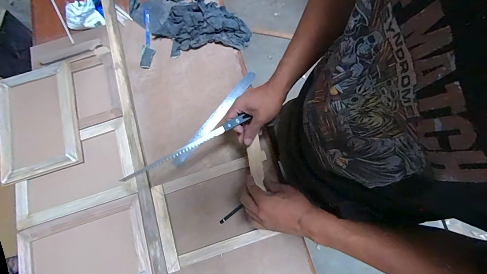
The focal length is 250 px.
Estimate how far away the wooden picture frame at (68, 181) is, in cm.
61.9
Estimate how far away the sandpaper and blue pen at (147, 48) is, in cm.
72.8
